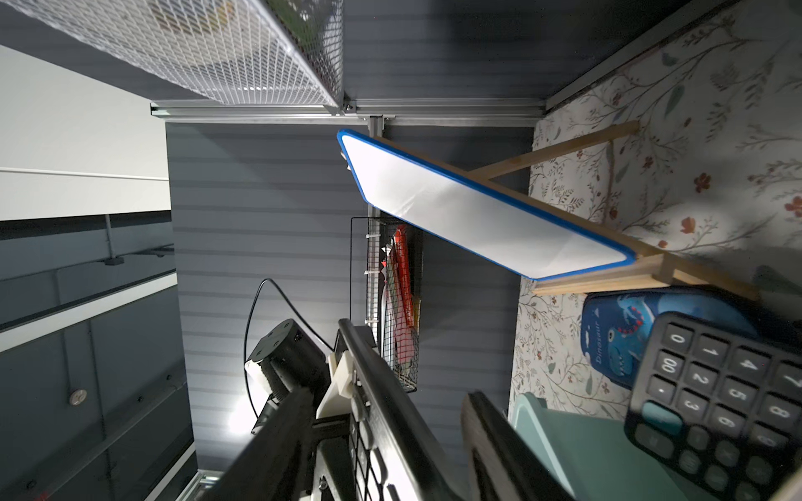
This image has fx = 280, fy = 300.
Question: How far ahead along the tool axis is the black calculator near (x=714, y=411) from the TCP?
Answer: 0.068 m ahead.

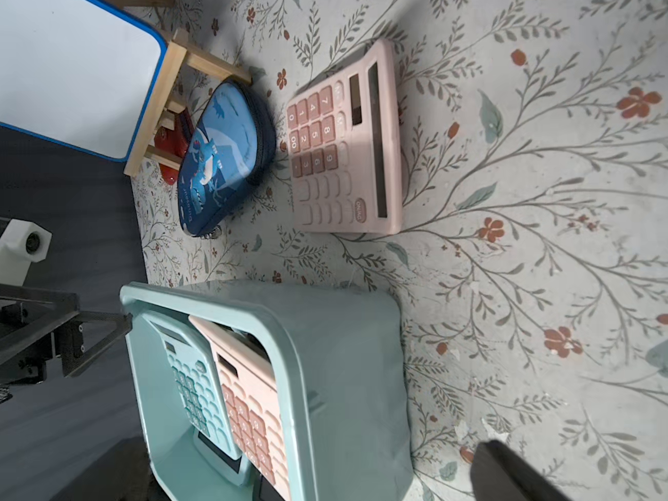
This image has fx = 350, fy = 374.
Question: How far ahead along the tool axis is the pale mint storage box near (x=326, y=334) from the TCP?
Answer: 0.111 m ahead.

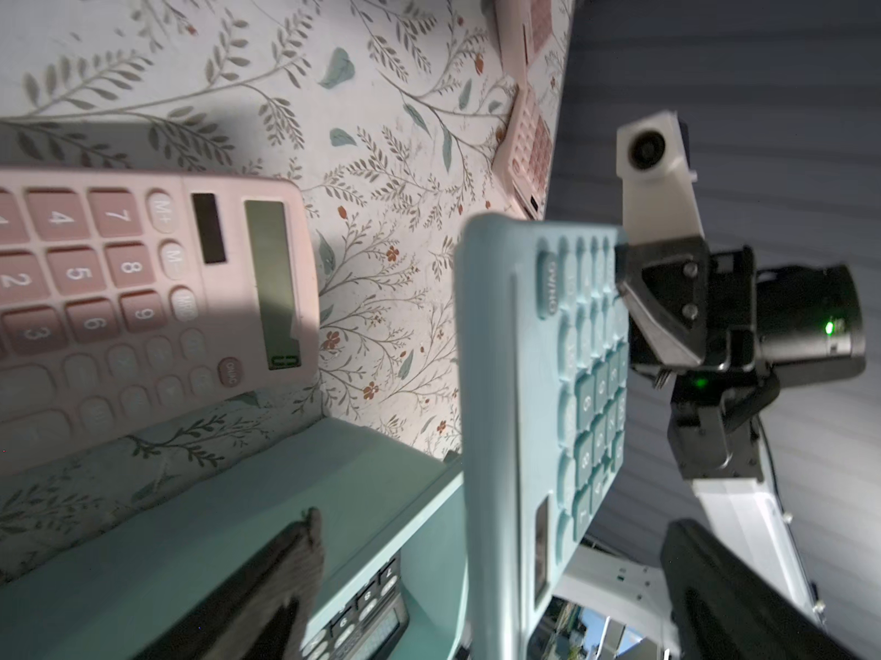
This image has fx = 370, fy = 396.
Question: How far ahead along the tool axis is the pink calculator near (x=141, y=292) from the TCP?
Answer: 0.101 m ahead.

